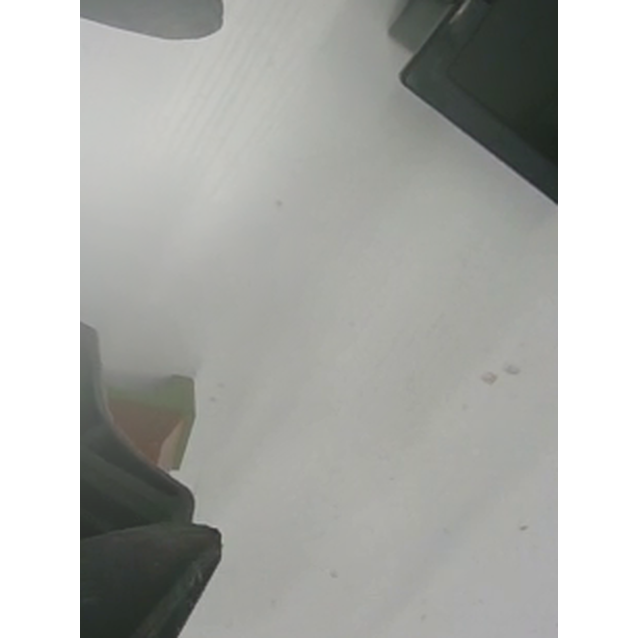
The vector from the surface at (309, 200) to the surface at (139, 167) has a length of 68 mm.
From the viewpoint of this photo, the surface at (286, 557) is 411 mm away.
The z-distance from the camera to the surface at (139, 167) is 308 mm.
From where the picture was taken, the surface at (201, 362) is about 351 mm away.
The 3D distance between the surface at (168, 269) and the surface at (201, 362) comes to 46 mm.
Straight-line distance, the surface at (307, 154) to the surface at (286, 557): 208 mm.
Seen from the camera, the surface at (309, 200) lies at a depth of 326 mm.
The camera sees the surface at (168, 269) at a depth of 329 mm.
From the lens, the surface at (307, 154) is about 317 mm away.
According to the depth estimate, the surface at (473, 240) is 346 mm from the camera.
